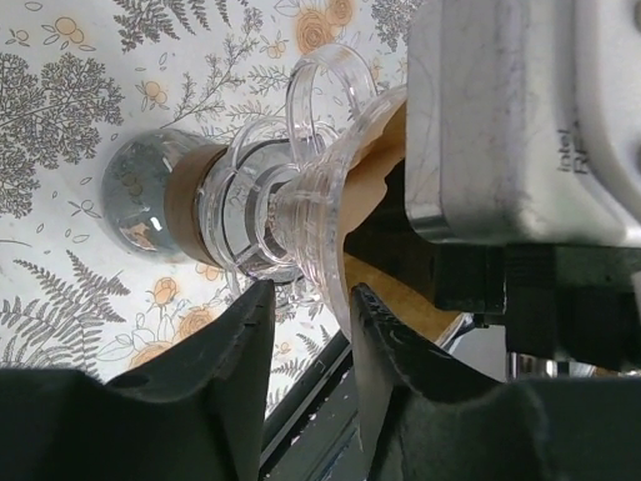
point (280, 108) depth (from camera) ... 0.389 metres
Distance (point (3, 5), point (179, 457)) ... 0.295 metres
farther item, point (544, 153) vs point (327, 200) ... point (327, 200)
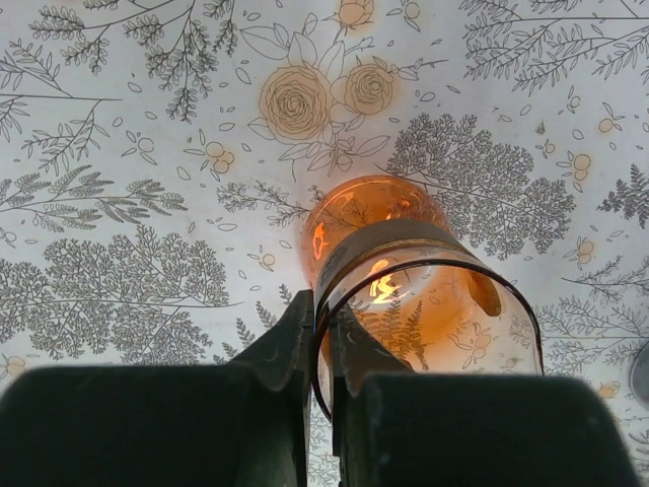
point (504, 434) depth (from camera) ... 0.031 metres
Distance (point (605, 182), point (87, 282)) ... 0.330 metres
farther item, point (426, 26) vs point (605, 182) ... point (605, 182)
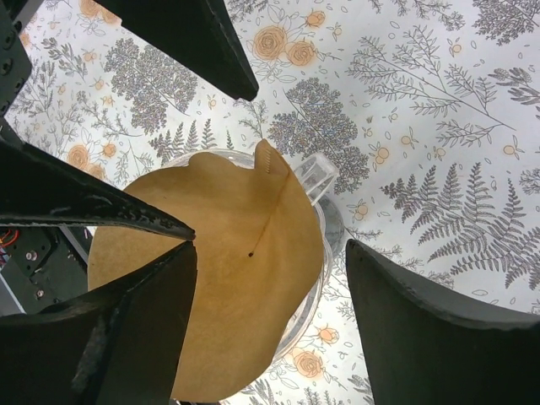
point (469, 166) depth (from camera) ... 0.305 metres
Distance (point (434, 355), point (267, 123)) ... 0.328 metres
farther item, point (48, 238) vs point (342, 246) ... point (48, 238)
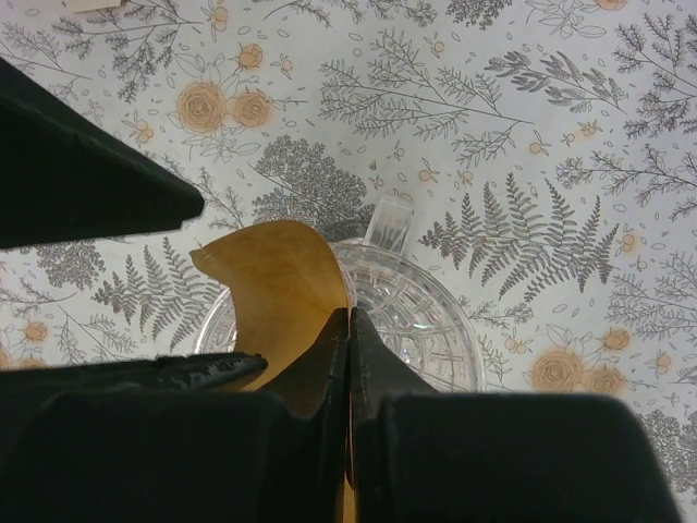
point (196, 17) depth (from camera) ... 0.328 metres
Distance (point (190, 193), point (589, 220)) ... 0.321 metres
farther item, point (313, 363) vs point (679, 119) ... point (679, 119)
